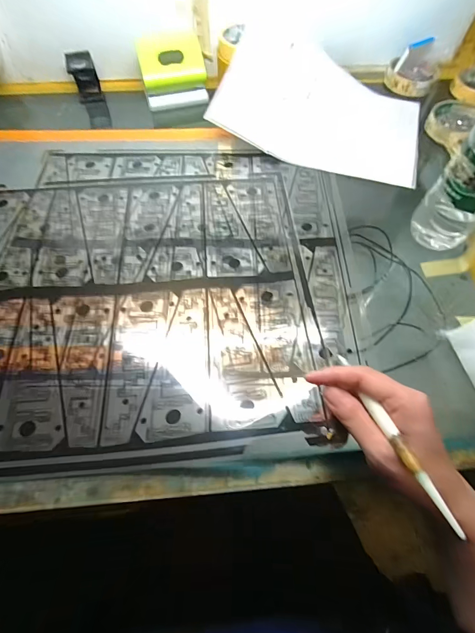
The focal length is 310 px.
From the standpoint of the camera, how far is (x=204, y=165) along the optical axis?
1.459 ft

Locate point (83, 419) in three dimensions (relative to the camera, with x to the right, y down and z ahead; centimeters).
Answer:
(-13.8, 9.3, 28.1)

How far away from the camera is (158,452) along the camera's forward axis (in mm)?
266

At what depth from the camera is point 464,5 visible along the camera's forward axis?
517 millimetres

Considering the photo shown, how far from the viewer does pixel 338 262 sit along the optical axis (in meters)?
0.365

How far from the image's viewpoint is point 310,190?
0.424m

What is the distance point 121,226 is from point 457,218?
40.0cm

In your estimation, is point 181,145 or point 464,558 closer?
point 464,558

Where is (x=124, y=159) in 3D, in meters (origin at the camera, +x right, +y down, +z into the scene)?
(-0.162, -0.224, 0.448)

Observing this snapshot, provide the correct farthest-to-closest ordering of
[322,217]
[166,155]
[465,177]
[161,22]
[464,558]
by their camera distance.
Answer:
1. [161,22]
2. [166,155]
3. [322,217]
4. [465,177]
5. [464,558]

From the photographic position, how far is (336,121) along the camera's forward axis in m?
0.482

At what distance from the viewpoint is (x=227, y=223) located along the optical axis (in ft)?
1.292

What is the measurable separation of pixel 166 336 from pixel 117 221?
0.175 m

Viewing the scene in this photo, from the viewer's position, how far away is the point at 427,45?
0.515 metres

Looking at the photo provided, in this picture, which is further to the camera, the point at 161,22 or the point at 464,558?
the point at 161,22

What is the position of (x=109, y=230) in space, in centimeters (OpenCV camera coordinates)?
(-15.7, -10.5, 38.3)

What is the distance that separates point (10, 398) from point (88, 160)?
1.106 feet

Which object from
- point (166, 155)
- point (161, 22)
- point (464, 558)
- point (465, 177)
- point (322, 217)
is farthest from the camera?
point (161, 22)

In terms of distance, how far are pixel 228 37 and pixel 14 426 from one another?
0.598 m

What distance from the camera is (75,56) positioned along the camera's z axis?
49.6cm

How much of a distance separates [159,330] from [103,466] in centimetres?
13.0

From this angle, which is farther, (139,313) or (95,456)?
(139,313)

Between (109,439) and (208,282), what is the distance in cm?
18.3
